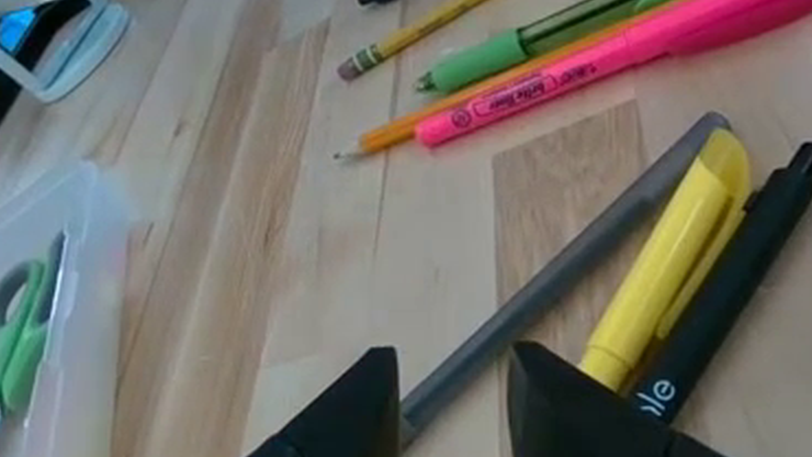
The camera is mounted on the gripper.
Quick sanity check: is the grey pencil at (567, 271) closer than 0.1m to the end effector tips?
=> yes
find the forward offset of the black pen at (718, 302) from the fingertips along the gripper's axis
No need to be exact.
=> roughly 0.04m
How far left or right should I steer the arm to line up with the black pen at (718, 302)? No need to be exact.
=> 0.06m to the right
